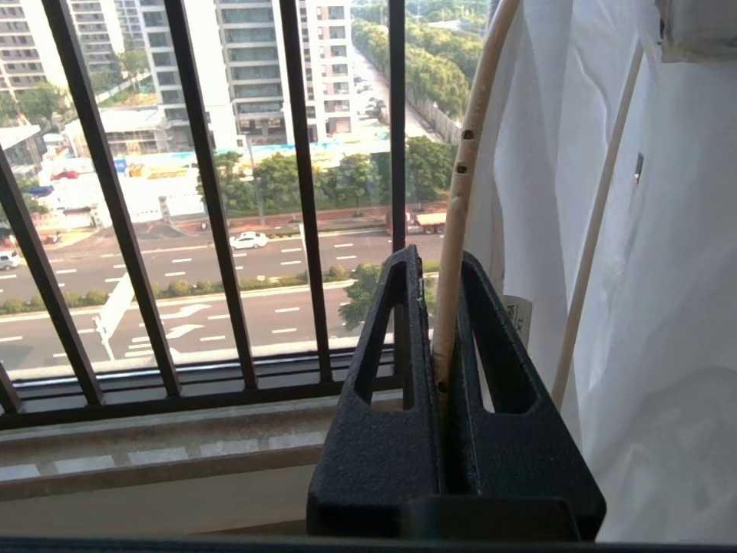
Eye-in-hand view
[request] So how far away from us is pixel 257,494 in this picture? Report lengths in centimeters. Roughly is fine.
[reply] The depth is 104cm.
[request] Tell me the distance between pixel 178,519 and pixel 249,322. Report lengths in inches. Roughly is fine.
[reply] 17in
